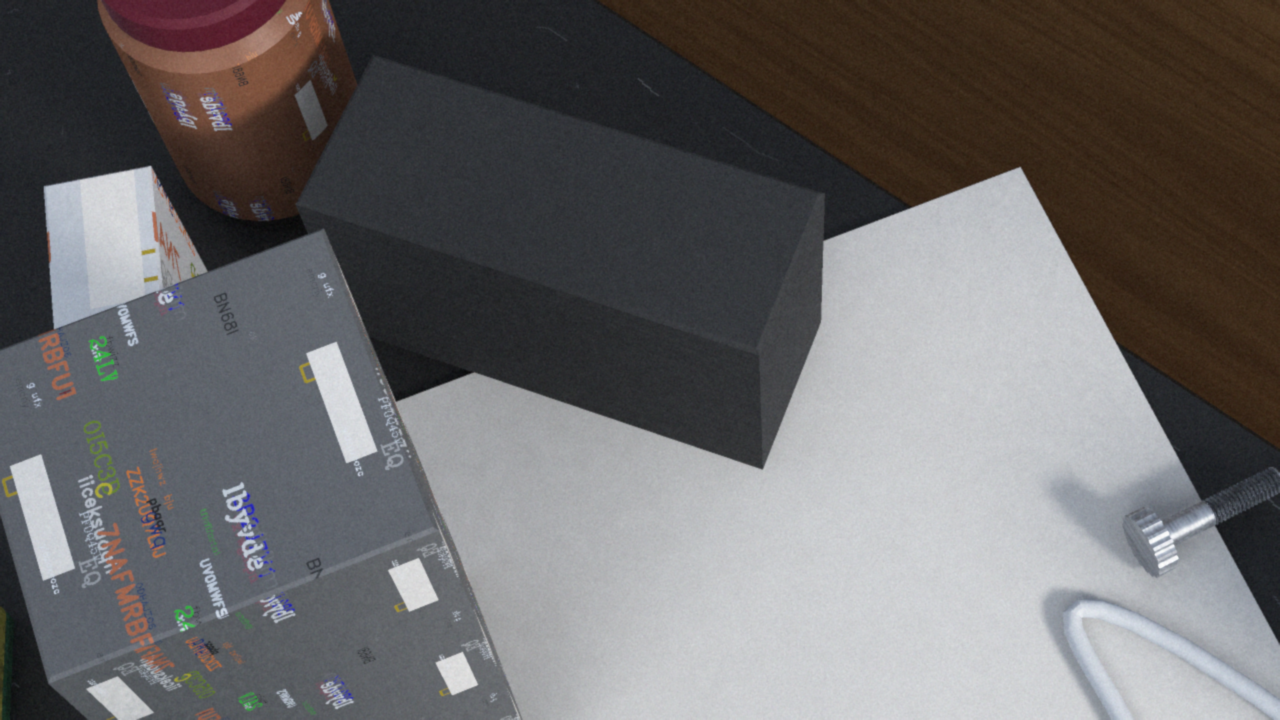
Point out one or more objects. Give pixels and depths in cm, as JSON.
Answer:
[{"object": "bolt", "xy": [1192, 521], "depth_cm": 59.8}]

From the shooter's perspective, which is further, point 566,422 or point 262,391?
point 566,422

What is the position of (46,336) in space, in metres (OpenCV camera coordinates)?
(-0.118, -0.005, 0.426)

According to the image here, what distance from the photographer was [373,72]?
0.60 meters

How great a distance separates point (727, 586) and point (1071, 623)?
9.7cm

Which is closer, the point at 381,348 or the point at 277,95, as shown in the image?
the point at 277,95

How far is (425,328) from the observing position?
2.061 feet

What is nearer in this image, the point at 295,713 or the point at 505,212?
the point at 295,713

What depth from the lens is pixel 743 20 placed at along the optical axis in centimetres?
143.2

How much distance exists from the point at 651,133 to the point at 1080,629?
207 millimetres

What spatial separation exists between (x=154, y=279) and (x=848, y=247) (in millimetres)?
209

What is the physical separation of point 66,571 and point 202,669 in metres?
0.03

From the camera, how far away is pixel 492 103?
1.938ft

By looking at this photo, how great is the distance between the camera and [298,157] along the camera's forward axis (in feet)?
2.11

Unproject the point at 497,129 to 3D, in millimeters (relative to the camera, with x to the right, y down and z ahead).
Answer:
(-39, -63, 587)

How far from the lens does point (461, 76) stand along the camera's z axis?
2.277 feet

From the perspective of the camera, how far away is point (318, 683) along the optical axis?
17.71 inches

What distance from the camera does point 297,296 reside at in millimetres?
426
